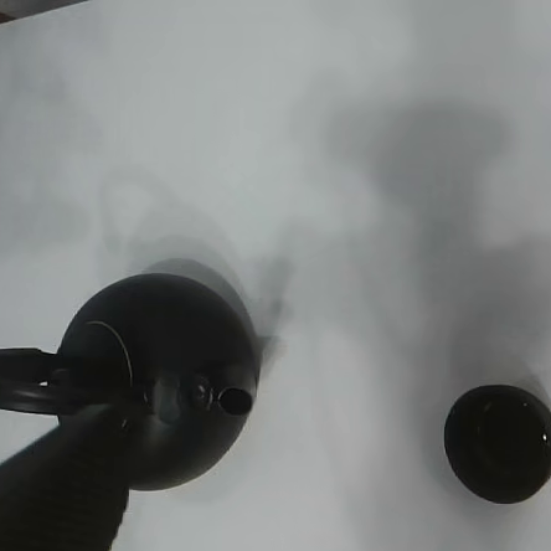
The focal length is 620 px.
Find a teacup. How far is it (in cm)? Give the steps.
Pixel: (503, 442)
Edge pixels: (501, 385), (501, 503)
Size in pixels = 503 - 385 = 118 px
Real size ≈ 5.1 cm
Distance = focal length * real size / size in pixels = 620 * 5.1 / 118 = 26.8 cm
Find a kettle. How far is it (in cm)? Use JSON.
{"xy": [161, 372], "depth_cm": 31.8}
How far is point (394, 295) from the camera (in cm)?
34.4
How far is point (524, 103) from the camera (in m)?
0.311
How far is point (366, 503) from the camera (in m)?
0.344
